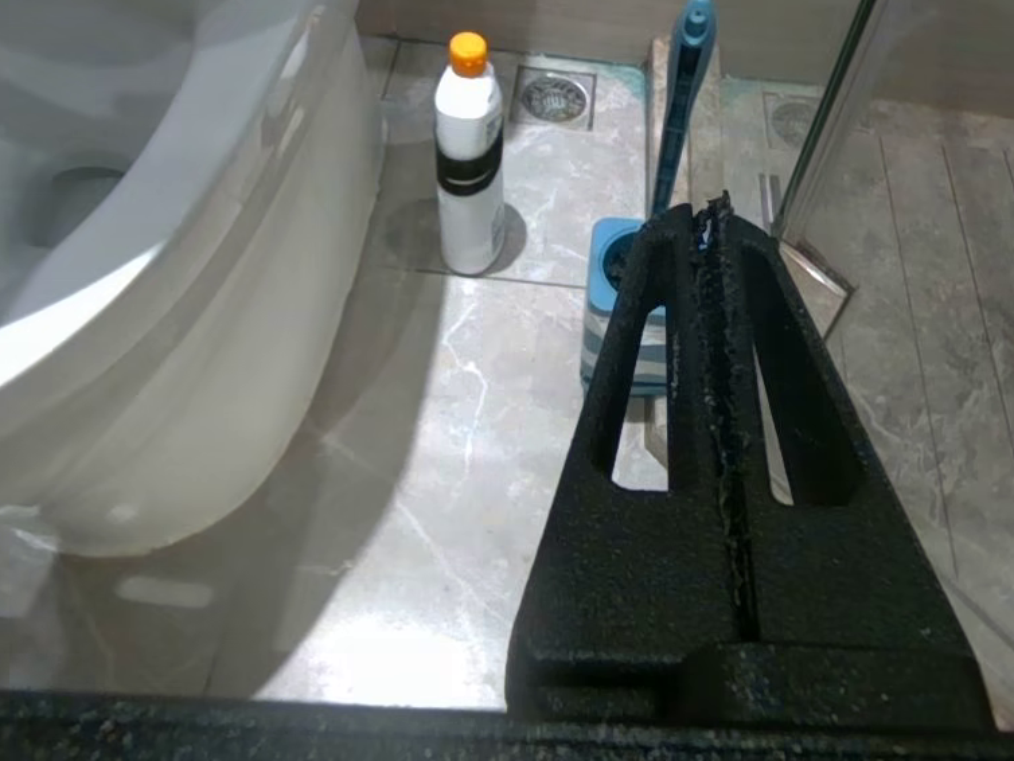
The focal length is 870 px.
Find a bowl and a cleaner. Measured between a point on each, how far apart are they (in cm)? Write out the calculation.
Bowl: at (153, 237), depth ≈ 43.2 cm
Cleaner: at (467, 151), depth ≈ 77.1 cm
Offset across the image ≈ 13.5 cm
Depth offset = 77.1 − 43.2 = 33.9 cm
Total distance = √(offset across the image² + depth offset²) = √(13.5² + 33.9²) = 36.5 cm
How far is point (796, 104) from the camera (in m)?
1.08
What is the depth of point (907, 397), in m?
0.84
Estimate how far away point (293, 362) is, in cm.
75.8
